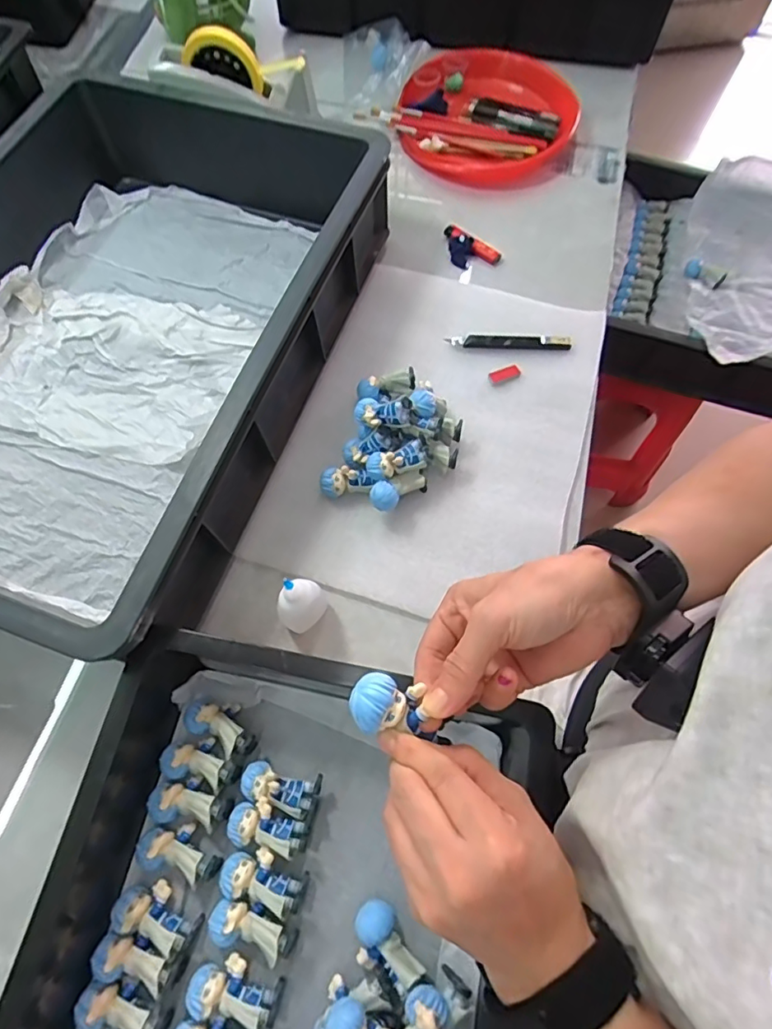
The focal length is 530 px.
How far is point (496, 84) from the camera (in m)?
0.720
